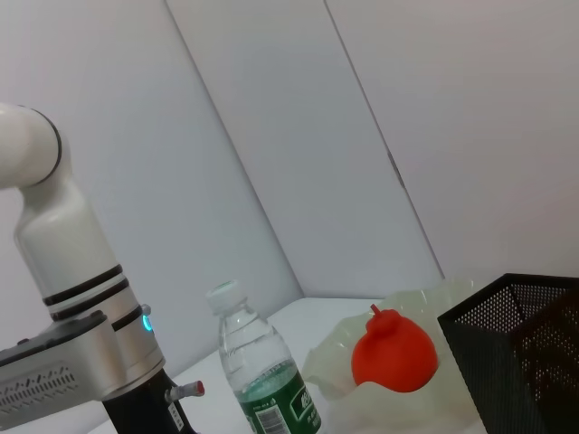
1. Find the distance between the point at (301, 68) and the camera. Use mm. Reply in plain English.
The camera sees the point at (301, 68) at a depth of 746 millimetres.
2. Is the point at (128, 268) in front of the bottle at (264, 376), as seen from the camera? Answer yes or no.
no
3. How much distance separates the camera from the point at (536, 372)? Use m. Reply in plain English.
The camera sees the point at (536, 372) at a depth of 0.33 metres.
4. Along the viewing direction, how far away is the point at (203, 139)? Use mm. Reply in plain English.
Seen from the camera, the point at (203, 139) lies at a depth of 992 millimetres.
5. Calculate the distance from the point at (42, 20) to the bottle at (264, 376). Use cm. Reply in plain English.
The real-world distance between the point at (42, 20) and the bottle at (264, 376) is approximately 71 centimetres.
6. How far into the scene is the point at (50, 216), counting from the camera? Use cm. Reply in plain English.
Measured from the camera, the point at (50, 216) is 39 centimetres away.
